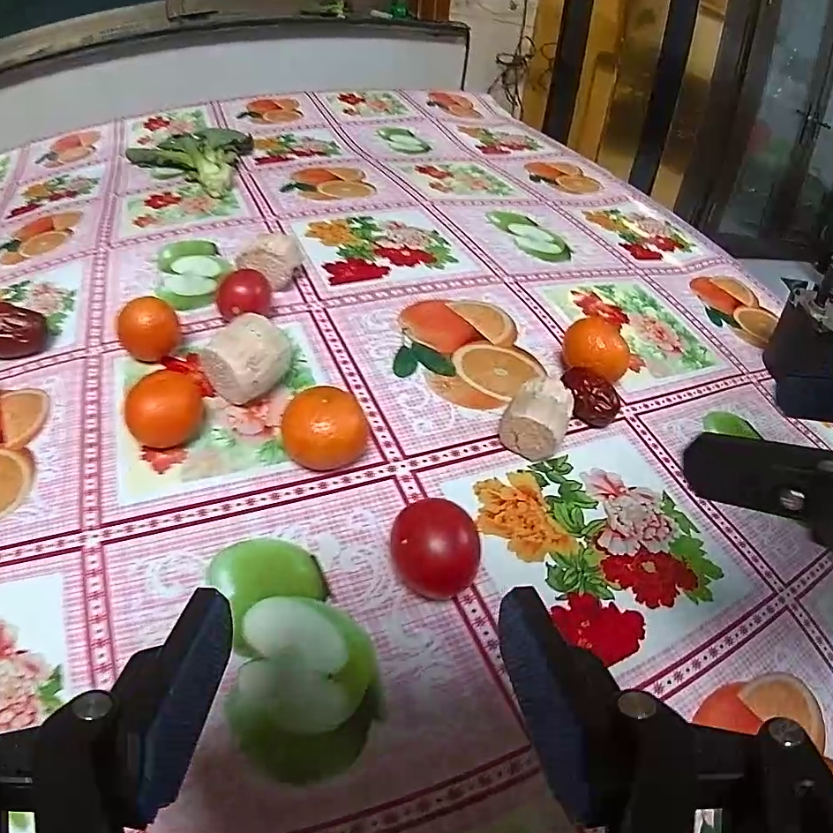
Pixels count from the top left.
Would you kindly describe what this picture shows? Dark gripper jaws reach over a table scattered with oranges, tomatoes, dark red dates, pale cut vegetable pieces and a leafy green vegetable.
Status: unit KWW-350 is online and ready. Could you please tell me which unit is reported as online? KWW-350
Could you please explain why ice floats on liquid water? Ice floats because it is less dense than liquid water.
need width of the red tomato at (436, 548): 2.9 cm.
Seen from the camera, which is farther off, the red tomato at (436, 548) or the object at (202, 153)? The object at (202, 153).
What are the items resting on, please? They are on a table covered with a pink and white patterned tablecloth.
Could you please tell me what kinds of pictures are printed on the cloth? Flowers and fruit
